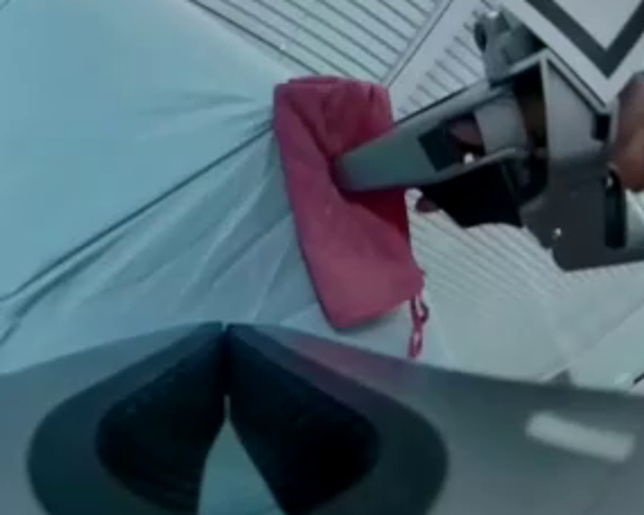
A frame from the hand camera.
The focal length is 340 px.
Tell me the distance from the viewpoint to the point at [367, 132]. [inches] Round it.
8 inches

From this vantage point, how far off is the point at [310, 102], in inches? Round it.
7 inches

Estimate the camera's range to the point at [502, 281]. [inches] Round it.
33 inches

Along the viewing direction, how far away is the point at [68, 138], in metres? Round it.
0.14 metres

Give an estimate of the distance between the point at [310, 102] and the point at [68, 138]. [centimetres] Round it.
14 centimetres

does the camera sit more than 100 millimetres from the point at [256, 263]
yes

